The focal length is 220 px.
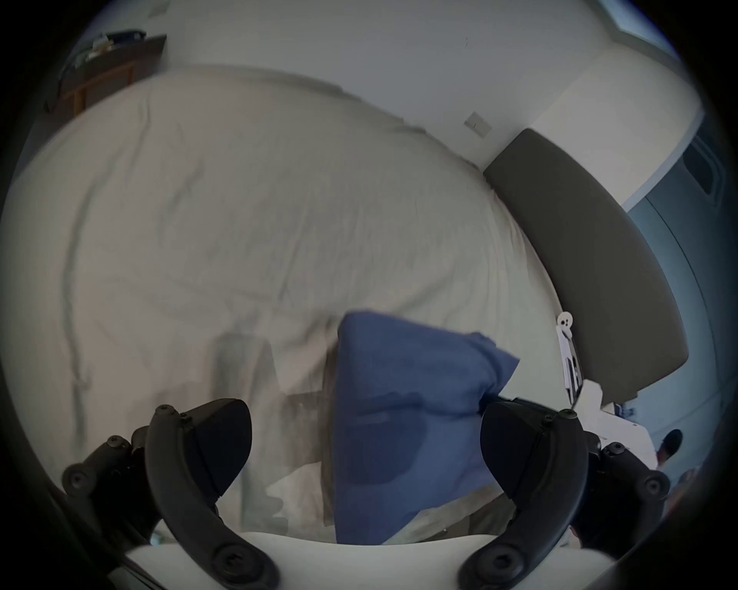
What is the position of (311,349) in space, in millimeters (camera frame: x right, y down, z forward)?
(-48, 44, 173)

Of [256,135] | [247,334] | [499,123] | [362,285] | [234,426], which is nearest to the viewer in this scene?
[234,426]

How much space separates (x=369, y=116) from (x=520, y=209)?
883 mm

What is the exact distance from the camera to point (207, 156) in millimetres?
216

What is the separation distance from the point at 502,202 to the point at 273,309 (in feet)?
4.386

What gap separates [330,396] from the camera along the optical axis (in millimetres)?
162

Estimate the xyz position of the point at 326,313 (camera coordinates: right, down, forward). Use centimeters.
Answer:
(-3.9, 1.6, 19.7)

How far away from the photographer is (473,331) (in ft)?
0.963

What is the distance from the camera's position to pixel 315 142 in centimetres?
35.7

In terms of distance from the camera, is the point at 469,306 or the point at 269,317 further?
the point at 469,306

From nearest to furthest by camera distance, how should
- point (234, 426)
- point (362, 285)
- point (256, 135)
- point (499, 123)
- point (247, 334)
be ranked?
point (234, 426), point (247, 334), point (362, 285), point (256, 135), point (499, 123)

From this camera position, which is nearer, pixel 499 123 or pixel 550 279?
pixel 550 279

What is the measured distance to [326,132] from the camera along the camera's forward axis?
0.406 meters

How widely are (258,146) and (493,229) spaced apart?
66.7 cm

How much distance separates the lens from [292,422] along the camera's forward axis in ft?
0.454

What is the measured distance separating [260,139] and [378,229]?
271 millimetres

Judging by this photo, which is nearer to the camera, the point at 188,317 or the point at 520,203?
the point at 188,317

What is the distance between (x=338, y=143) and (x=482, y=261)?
402 millimetres

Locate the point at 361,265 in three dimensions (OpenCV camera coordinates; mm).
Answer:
(-9, -36, 249)

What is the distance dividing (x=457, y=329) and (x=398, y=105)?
1.277m

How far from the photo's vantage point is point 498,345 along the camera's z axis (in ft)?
1.032

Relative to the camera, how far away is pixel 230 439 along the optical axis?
2.38 inches

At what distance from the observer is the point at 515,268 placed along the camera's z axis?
21.37 inches
